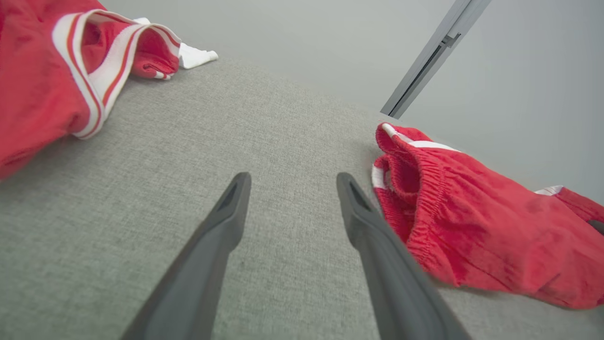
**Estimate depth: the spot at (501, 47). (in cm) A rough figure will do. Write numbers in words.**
fifty-four centimetres

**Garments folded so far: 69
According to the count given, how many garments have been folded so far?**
69 garments

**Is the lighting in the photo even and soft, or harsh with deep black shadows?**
Even and soft

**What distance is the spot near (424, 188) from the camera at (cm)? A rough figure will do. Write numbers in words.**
sixteen centimetres

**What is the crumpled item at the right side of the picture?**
A red and white garment

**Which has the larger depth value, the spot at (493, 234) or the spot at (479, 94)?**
the spot at (479, 94)

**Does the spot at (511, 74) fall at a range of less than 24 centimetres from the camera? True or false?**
false

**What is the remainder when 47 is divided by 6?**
5

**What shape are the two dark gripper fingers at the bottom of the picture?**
They are long and narrow, with rounded tips.

